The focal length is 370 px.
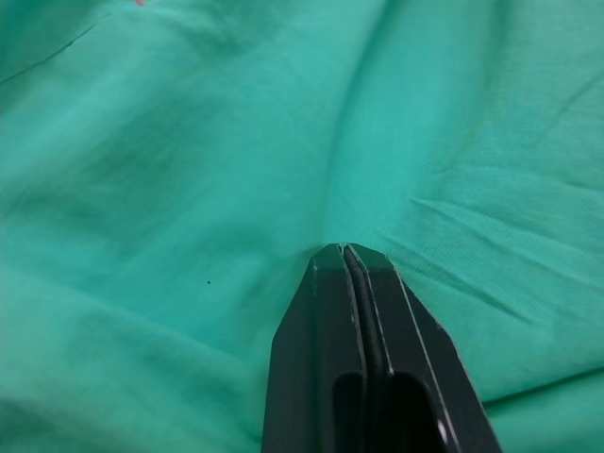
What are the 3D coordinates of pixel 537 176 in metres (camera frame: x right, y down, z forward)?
(0.058, -0.012, 0.089)

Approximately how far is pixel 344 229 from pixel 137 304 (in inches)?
2.07

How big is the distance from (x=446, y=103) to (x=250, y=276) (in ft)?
0.225

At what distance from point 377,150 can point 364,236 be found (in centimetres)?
2.3

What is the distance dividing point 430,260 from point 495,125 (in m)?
0.039

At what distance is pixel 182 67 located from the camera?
0.289 feet

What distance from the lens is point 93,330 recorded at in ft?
0.254

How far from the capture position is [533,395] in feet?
0.278

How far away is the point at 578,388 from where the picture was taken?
0.082m

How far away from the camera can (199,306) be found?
0.086 meters

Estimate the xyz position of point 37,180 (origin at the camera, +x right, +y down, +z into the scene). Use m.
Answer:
(-0.059, -0.010, 0.083)

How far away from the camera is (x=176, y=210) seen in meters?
0.091

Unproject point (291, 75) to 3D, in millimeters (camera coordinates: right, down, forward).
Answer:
(-2, -38, 94)

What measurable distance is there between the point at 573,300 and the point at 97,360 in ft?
0.340

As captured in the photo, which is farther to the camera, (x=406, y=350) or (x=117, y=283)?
(x=117, y=283)

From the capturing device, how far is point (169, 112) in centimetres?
8.8

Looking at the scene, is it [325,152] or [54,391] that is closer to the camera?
[54,391]

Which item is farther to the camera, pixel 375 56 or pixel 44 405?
pixel 375 56

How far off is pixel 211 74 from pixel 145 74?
15 millimetres

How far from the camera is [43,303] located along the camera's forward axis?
0.256 feet

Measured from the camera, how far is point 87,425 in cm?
6.9
